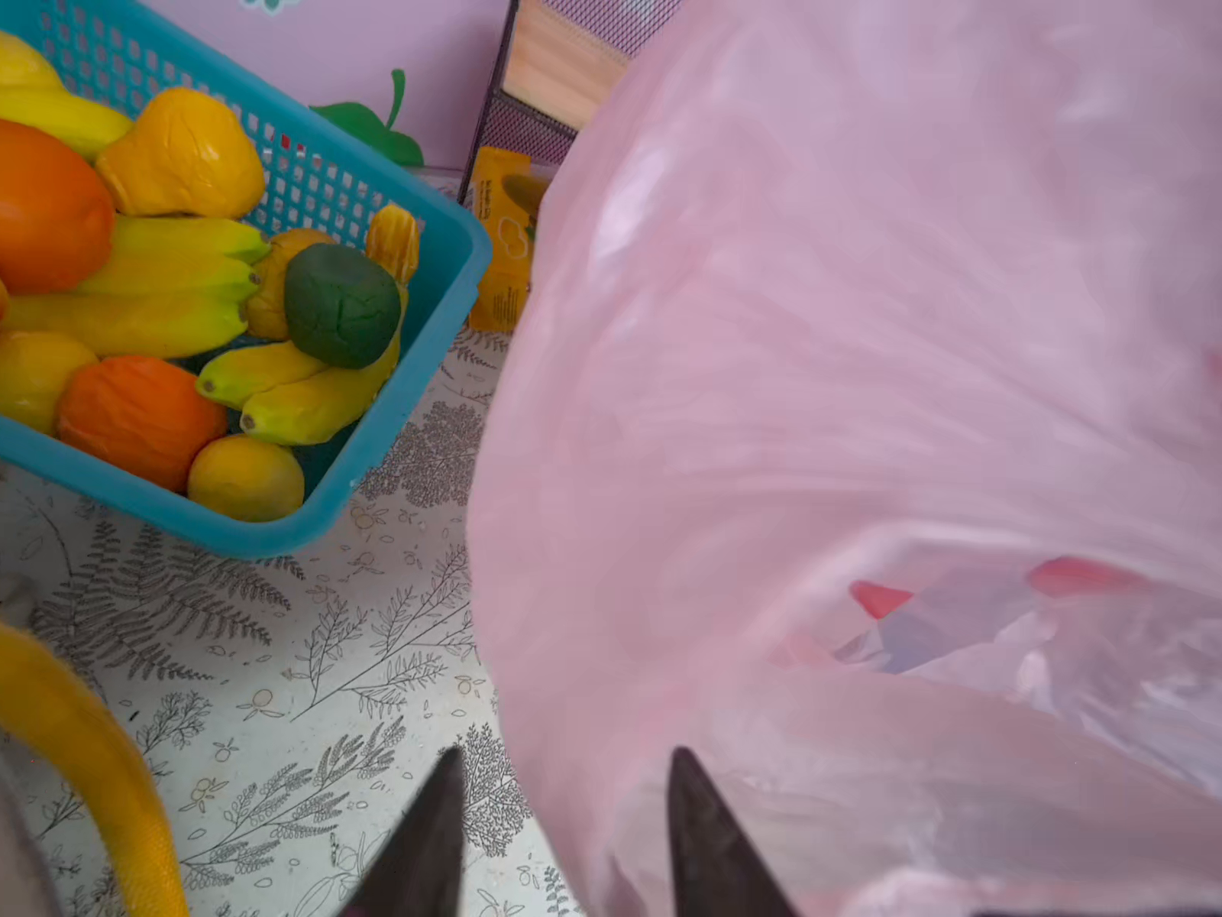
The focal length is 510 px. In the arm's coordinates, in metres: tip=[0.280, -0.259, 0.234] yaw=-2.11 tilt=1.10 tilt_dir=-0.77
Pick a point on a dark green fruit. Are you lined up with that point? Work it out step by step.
Dark green fruit: pixel (343, 300)
Where the gripper would land, going straight down: (547, 780)
Gap right in the picture: about -0.080 m
Gap up in the picture: about 0.233 m
Picture right, in the arm's axes = (cos(yaw), sin(yaw)) = (cos(-2.11), sin(-2.11)) = (-0.513, -0.858)
Picture up, in the arm's axes = (-sin(yaw), cos(yaw)) = (0.858, -0.513)
Move = gap right * picture right + gap up * picture up = -0.080 * (-0.513, -0.858) + 0.233 * (0.858, -0.513) = (0.241, -0.051) m
Goal = tip + move = (0.280, -0.259) + (0.241, -0.051) = (0.521, -0.310) m
Distance to move = sqrt(0.241^2 + (-0.051)^2) = 0.246 m
Lined up (within 0.02 m)? 0.246 >= 0.02, so no
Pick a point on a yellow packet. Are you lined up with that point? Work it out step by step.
Yellow packet: pixel (506, 189)
Where the gripper would land, going straight down: (547, 780)
Gap right in the picture: about 0.007 m (measured parallel to the ground, though from here the point appears left of the landing spot)
Gap up in the picture: about 0.412 m
Picture right, in the arm's axes = (cos(yaw), sin(yaw)) = (cos(-2.11), sin(-2.11)) = (-0.513, -0.858)
Picture up, in the arm's axes = (-sin(yaw), cos(yaw)) = (0.858, -0.513)
Move = gap right * picture right + gap up * picture up = 0.007 * (-0.513, -0.858) + 0.412 * (0.858, -0.513) = (0.350, -0.217) m
Goal = tip + move = (0.280, -0.259) + (0.350, -0.217) = (0.630, -0.476) m
Distance to move = sqrt(0.350^2 + (-0.217)^2) = 0.412 m
Lined up (within 0.02 m)? 0.412 >= 0.02, so no
